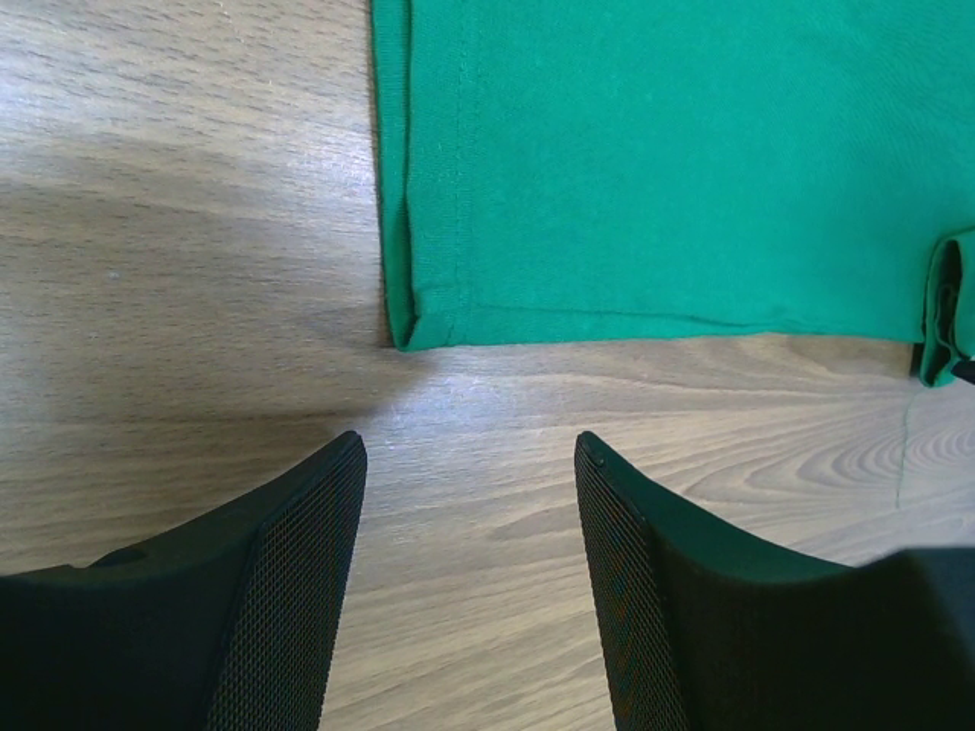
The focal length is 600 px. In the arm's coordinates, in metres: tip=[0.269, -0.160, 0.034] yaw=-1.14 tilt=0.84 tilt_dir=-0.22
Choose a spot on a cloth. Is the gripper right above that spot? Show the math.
Cloth: pixel (611, 168)
Going straight down, the gripper lands at: (416, 409)
Offset right in the picture ≈ 0.070 m
Offset up in the picture ≈ 0.068 m
Picture right, in the arm's axes = (cos(yaw), sin(yaw)) = (cos(-1.14), sin(-1.14)) = (0.418, -0.909)
Picture up, in the arm's axes = (-sin(yaw), cos(yaw)) = (0.909, 0.418)
Move = offset right × picture right + offset up × picture up = 0.070 × (0.418, -0.909) + 0.068 × (0.909, 0.418) = (0.091, -0.035) m
Goal = tip + move = (0.269, -0.160) + (0.091, -0.035) = (0.360, -0.195) m
Length of the move = √(0.091² + (-0.035)²) = 0.097 m
Lined up (within 0.02 m)? 0.097 ≥ 0.02, so no
